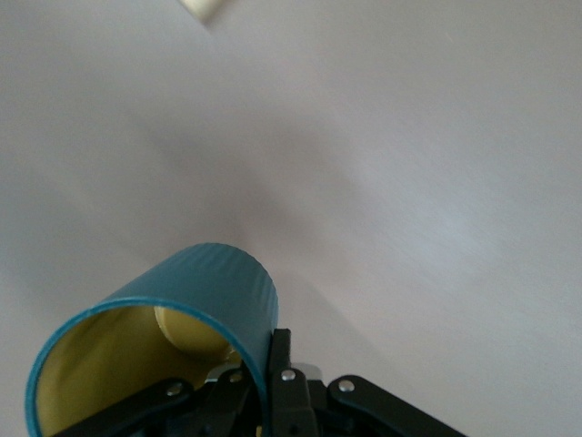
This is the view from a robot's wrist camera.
How much more distant than the point at (149, 319) is the point at (455, 176)?
(1) 52mm
(2) 149mm
(3) 31mm
(4) 88mm
1
Give me the depth of the point at (466, 71).
(1) 50mm
(2) 107mm
(3) 230mm
3
Which object lies further away from the lens, the cup at (182, 328) or the point at (228, 371)?
(1) the cup at (182, 328)
(2) the point at (228, 371)
1
I'd like the distance from the camera to the point at (107, 167).
(1) 883mm
(2) 265mm
(3) 146mm
(4) 484mm
2
Depth of the point at (15, 115) from the viewer?
(1) 440mm
(2) 266mm
(3) 161mm
(4) 728mm
2
Depth to the point at (105, 182), please.
(1) 128mm
(2) 267mm
2
